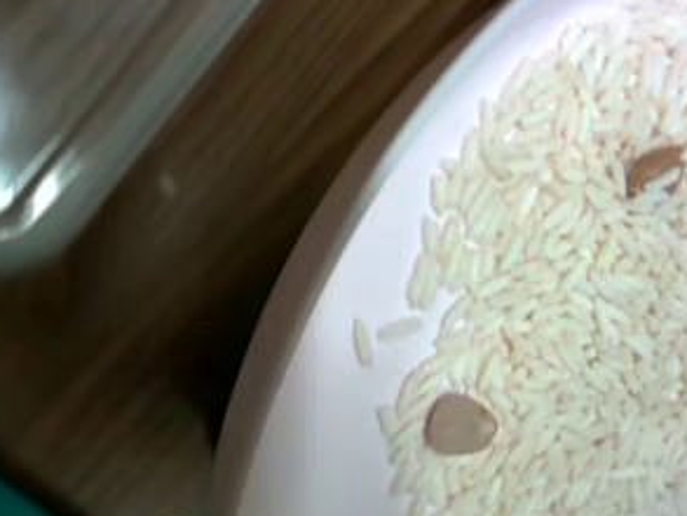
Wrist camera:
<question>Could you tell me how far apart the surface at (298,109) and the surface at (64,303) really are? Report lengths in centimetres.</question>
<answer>roughly 9.7 centimetres</answer>
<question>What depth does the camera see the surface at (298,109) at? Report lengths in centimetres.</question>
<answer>Roughly 24.8 centimetres from the viewpoint.</answer>
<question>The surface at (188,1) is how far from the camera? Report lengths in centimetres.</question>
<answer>Around 23.2 centimetres.</answer>
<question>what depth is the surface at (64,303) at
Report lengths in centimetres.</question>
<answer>21.2 centimetres or so.</answer>
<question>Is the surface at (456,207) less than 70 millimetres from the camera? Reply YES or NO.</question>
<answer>NO</answer>
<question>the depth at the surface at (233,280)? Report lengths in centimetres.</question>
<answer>About 23.7 centimetres.</answer>
